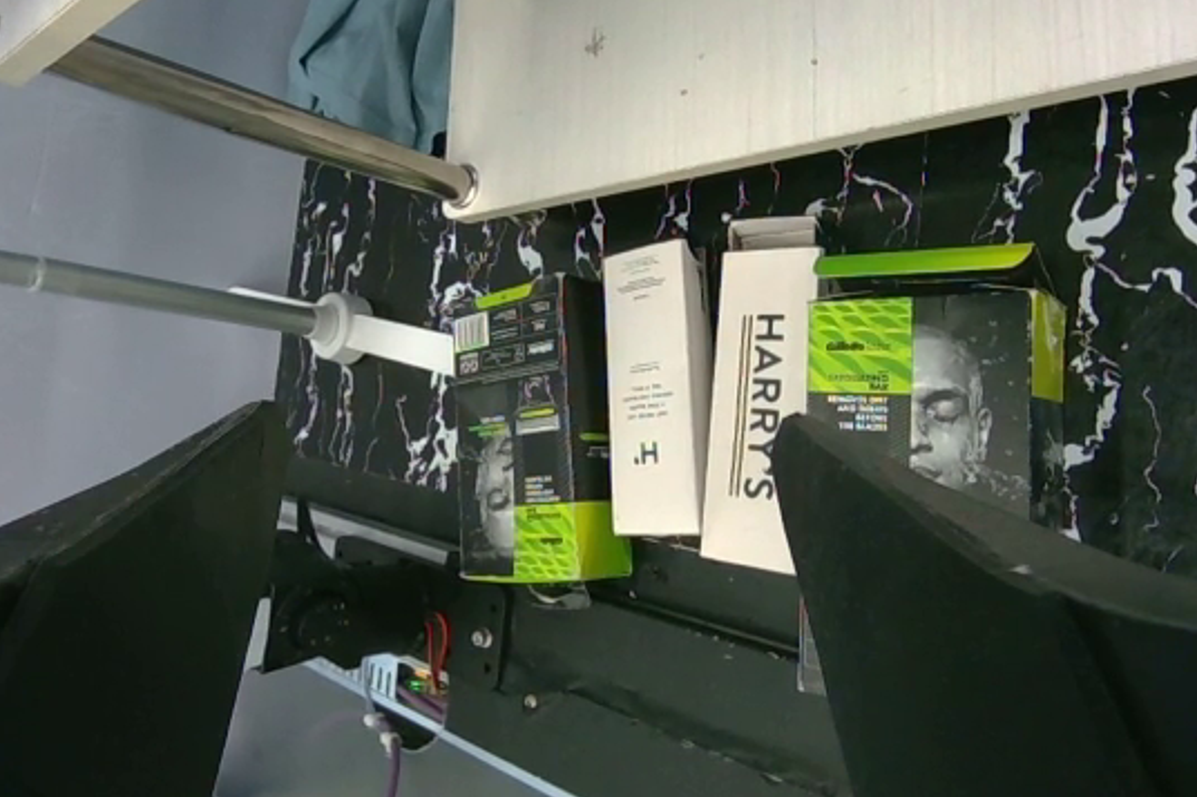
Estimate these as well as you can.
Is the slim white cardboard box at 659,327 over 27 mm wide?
yes
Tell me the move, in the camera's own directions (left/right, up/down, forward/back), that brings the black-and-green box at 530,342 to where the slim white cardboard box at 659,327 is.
73 mm right, 10 mm up, 42 mm back
